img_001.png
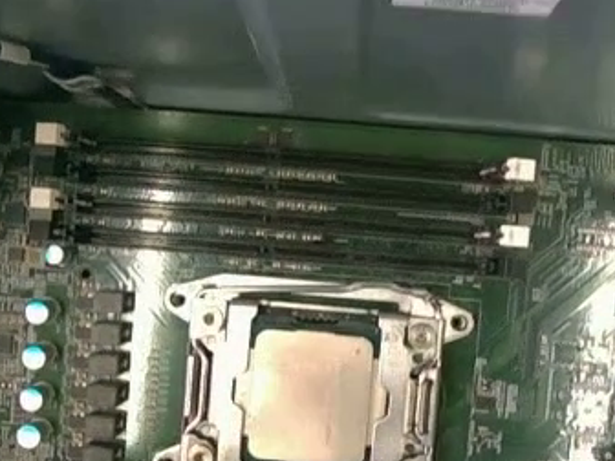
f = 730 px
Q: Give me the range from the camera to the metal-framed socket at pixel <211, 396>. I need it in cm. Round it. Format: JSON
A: {"result_cm": 24}
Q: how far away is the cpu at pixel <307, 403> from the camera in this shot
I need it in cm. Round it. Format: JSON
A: {"result_cm": 24}
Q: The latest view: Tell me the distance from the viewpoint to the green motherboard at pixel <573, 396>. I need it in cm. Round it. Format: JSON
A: {"result_cm": 24}
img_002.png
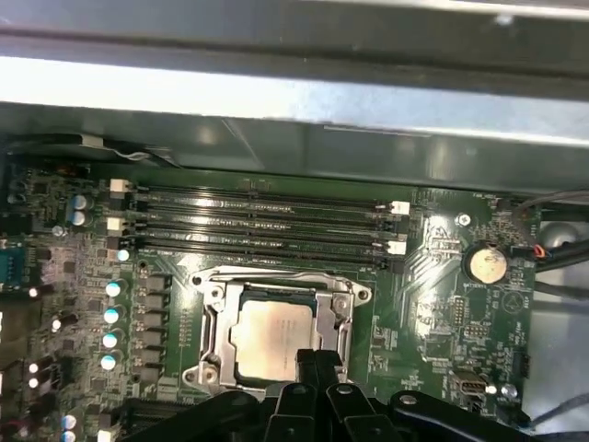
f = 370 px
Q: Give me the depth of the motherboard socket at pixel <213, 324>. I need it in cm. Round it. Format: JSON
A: {"result_cm": 21}
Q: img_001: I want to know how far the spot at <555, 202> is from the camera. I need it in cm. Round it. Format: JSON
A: {"result_cm": 24}
